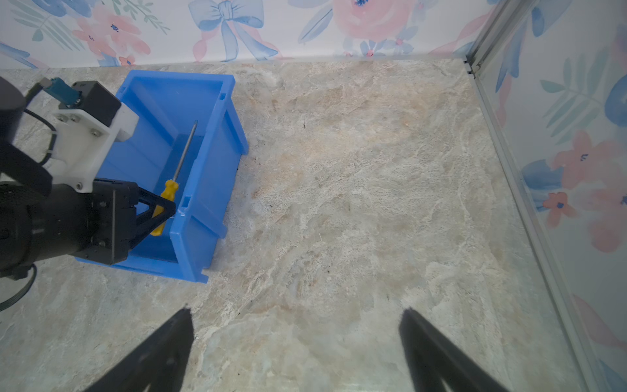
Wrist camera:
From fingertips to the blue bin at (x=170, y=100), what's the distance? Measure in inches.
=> 14.2
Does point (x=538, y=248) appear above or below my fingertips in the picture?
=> above
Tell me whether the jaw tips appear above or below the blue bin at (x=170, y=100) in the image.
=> below
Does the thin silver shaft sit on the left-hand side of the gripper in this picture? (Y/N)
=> Y
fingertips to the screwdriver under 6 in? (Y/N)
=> N
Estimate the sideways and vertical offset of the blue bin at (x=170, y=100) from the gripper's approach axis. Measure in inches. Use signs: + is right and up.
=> (-7.9, 2.4)
